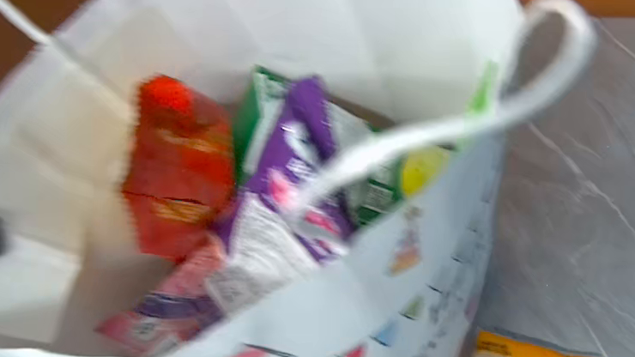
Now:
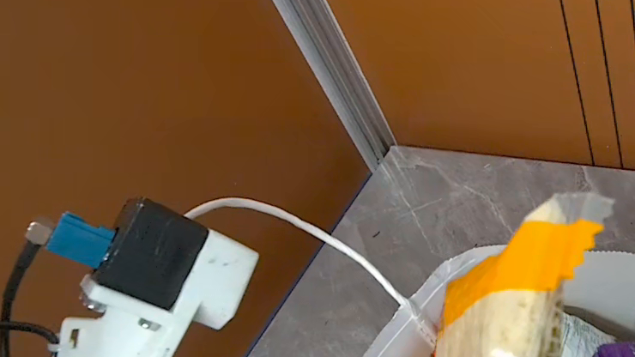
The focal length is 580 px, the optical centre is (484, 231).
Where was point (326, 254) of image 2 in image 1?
hidden
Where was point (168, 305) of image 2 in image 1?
moved
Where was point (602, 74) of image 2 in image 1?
out of view
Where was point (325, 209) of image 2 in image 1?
hidden
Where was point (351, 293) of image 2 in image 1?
hidden
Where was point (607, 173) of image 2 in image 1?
hidden
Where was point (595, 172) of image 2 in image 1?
hidden
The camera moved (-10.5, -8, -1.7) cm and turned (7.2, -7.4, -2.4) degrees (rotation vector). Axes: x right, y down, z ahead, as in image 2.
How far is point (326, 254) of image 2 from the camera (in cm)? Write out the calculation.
Same point in image 1: hidden, so can't triangulate
Estimated depth ~ 76.2 cm
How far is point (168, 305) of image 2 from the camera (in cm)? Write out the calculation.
Same point in image 1: it moved, so can't triangulate
Estimated depth ~ 20.6 cm
